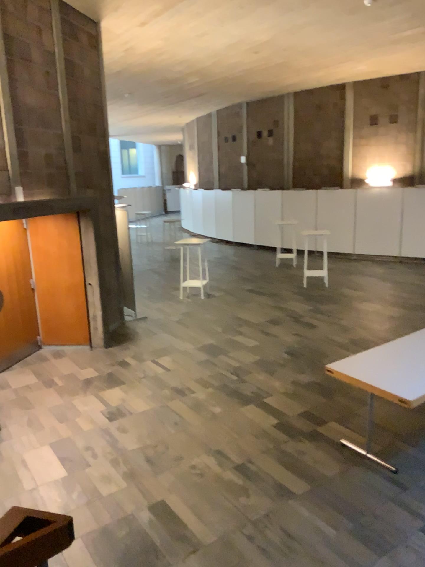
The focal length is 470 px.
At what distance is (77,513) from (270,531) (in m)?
1.43

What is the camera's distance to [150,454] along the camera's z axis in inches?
167

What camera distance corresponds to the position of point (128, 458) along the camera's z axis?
13.7 ft

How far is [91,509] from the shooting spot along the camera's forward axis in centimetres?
356

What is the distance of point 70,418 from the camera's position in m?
4.88

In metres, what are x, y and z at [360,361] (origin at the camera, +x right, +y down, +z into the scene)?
(1.38, 0.77, 4.32)

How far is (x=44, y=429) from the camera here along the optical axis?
4695 millimetres

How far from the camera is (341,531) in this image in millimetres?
3250

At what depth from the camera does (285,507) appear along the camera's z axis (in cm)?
351

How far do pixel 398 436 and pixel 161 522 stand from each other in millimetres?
2325

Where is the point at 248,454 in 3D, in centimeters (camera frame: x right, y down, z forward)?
(32, 158, 418)

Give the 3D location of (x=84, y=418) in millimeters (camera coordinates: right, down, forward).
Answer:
(-1324, 1467, 4863)

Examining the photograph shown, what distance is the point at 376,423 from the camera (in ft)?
15.0

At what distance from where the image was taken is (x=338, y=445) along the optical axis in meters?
4.25
